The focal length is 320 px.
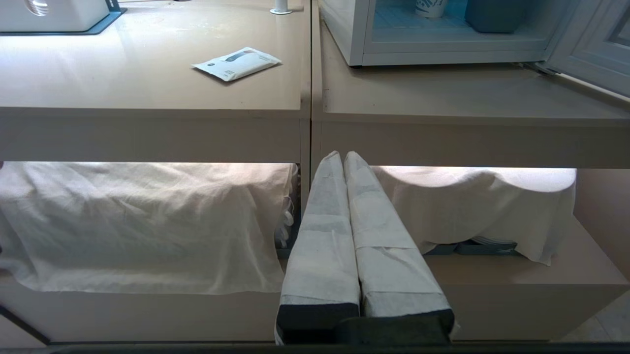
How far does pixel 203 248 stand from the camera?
0.792 m

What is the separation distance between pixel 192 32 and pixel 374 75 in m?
0.415

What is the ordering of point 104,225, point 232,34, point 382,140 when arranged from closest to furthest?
point 382,140 → point 232,34 → point 104,225

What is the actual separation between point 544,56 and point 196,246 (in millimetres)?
823

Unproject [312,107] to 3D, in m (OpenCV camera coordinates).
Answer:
(-0.005, -0.107, 0.459)

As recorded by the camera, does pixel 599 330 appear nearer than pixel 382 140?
No

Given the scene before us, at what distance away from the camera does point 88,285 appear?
80.8cm

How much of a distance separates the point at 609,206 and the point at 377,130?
2.746 ft

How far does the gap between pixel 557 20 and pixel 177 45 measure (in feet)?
2.241

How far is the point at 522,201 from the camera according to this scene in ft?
2.434

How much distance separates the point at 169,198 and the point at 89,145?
281 mm

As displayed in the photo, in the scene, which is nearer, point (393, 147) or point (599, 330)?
point (393, 147)

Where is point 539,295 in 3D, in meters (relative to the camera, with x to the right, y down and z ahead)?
(0.601, 0.301, 0.867)

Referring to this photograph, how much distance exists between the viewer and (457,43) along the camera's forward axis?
545 mm

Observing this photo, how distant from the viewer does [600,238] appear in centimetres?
92.2

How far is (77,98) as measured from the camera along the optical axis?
475 mm

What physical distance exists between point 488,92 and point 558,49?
0.464 feet

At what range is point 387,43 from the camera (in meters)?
0.528

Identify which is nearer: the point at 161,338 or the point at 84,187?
the point at 84,187

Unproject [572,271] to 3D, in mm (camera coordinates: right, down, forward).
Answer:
(682, 235, 861)

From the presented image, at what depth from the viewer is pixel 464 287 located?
0.834m

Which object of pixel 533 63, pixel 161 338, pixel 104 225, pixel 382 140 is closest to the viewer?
pixel 382 140

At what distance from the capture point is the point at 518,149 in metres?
0.516
